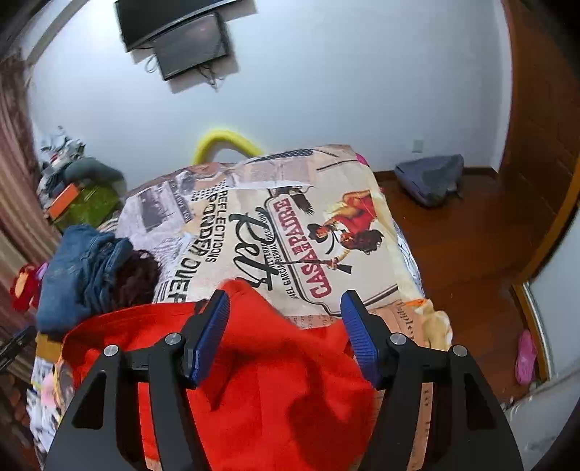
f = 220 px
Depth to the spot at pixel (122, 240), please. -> approximately 14.3 inches
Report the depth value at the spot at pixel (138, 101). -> approximately 38.5 inches
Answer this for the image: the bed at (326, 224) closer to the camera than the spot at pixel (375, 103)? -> yes
